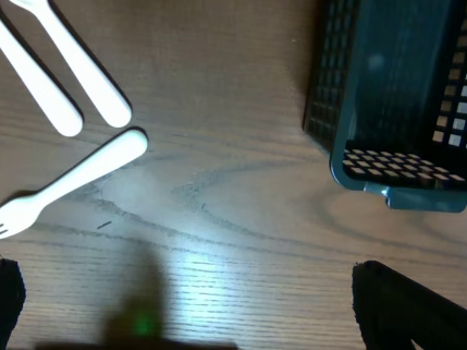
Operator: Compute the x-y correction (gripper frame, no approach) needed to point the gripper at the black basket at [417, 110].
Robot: You'd move 199 millimetres right and 25 millimetres down.
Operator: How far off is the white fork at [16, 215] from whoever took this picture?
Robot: I'd estimate 296 millimetres.
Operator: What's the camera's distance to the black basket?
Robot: 296 millimetres.
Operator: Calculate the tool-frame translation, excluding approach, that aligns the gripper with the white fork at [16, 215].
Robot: The gripper should go 139 millimetres left and 104 millimetres down.
